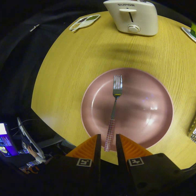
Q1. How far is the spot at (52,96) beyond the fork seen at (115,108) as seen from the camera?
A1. 4.9 in

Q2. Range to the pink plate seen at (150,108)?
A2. 6.5 in

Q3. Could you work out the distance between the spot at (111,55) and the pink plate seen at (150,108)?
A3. 7.5 in

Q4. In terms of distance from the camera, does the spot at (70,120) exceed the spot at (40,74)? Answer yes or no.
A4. No

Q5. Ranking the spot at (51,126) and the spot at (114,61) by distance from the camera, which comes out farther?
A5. The spot at (51,126)

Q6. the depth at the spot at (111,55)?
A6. 8.7 in

